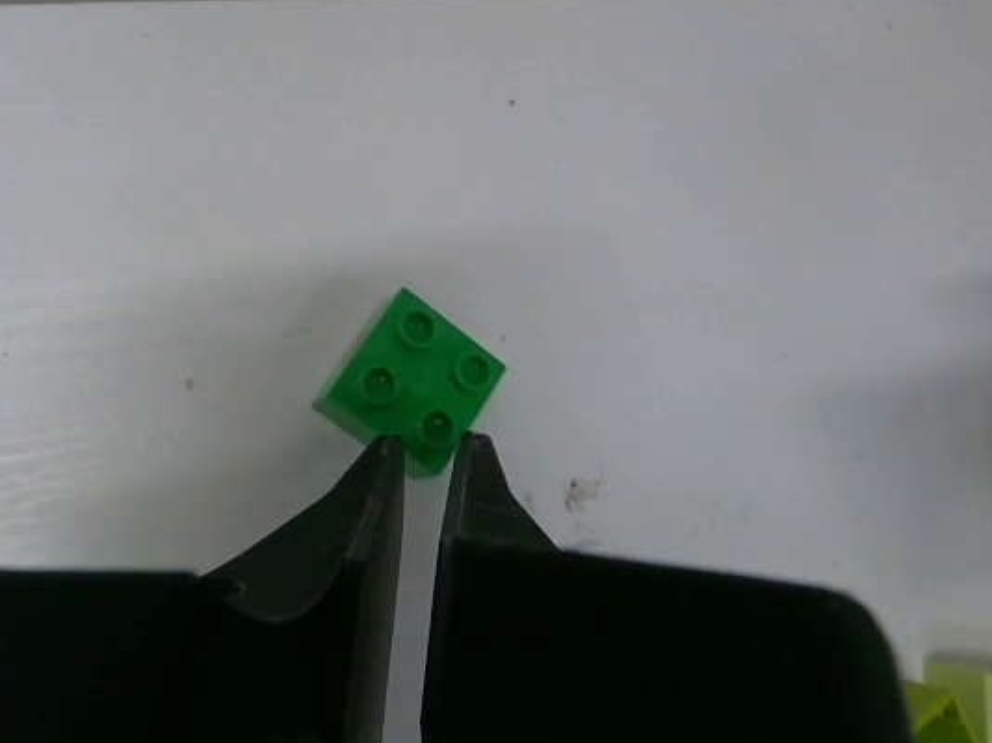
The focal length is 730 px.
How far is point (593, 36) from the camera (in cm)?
22.0
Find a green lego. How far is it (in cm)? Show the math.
Position in the image: (417, 381)
Endpoints: (357, 346), (467, 428)
Size in pixels = √((467 − 357)² + (428 − 346)²) = 137 px
True size ≈ 3.0 cm
Depth = focal length × true size ÷ size in pixels = 730 × 3.0 ÷ 137 = 16.0 cm
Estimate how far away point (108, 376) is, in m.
0.16
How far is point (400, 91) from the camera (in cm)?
19.5
